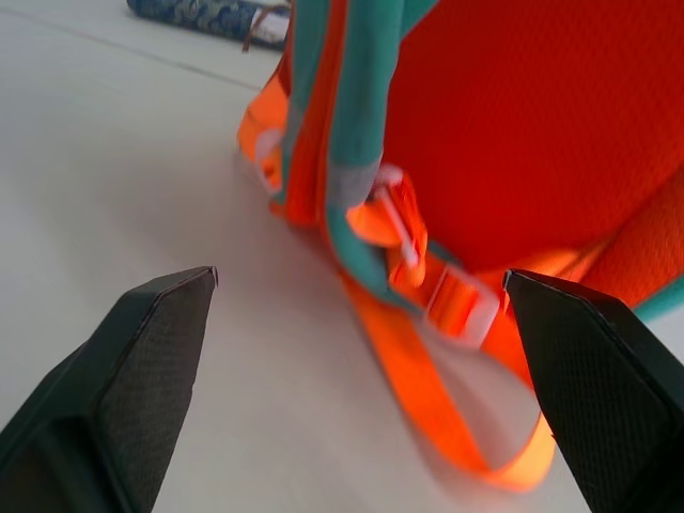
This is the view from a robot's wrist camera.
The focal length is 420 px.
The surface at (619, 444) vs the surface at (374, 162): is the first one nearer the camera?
Yes.

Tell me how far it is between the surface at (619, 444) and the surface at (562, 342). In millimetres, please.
roughly 20 mm

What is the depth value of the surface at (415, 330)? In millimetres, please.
187 mm or so.

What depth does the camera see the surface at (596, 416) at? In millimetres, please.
The surface at (596, 416) sits about 67 mm away.

